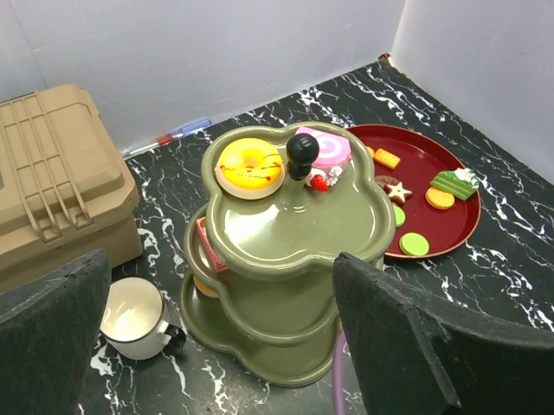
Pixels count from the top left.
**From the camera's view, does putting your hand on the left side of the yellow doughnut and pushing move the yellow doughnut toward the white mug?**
no

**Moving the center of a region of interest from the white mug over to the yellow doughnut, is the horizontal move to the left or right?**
right

